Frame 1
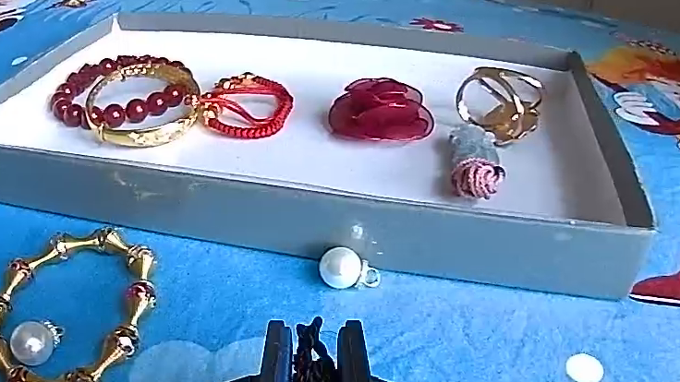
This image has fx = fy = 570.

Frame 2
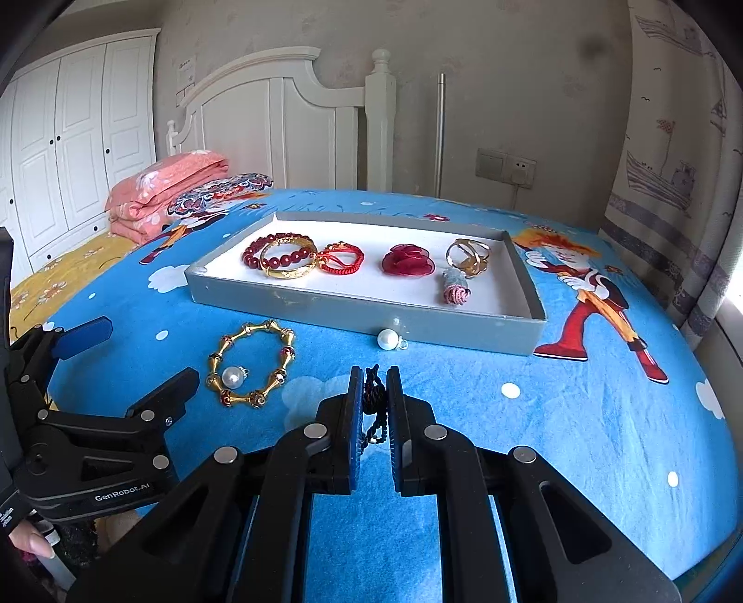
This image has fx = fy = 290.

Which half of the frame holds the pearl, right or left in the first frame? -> left
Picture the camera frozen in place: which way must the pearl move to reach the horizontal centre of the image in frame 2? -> right
